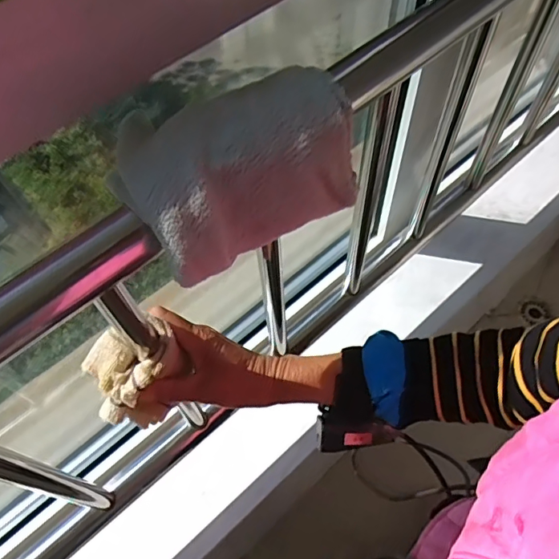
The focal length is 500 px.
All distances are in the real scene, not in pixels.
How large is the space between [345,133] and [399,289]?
0.508 metres

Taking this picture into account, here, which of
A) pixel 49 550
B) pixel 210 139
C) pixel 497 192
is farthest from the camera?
pixel 497 192

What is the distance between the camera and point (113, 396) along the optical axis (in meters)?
0.390

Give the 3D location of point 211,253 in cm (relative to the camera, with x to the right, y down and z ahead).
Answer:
(-3.9, -1.5, 28.0)

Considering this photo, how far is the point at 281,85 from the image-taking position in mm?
300

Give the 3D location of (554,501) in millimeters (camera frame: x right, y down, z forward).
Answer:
(131, 106, 236)

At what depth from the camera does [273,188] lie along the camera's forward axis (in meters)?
0.293

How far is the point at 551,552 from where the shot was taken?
0.750 feet

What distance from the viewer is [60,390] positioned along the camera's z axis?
2.012 feet

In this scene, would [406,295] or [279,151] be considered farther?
[406,295]

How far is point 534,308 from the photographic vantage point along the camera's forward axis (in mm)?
1550

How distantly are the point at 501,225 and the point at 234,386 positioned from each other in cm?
62.3

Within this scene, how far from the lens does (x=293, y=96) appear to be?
0.298 m

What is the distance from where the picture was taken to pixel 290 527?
1.476m

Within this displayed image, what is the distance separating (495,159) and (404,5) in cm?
34.9

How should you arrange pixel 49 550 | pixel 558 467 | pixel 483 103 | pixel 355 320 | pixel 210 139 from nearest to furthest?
pixel 558 467 → pixel 210 139 → pixel 49 550 → pixel 355 320 → pixel 483 103

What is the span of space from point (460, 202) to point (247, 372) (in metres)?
0.473

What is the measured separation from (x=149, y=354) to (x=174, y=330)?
0.111ft

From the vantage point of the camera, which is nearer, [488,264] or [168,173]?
[168,173]

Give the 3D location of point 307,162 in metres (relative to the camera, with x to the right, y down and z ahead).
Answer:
(0.017, -0.070, 0.298)

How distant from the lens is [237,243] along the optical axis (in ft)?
0.976

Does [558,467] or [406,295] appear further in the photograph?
[406,295]

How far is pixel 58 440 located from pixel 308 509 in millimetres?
1001
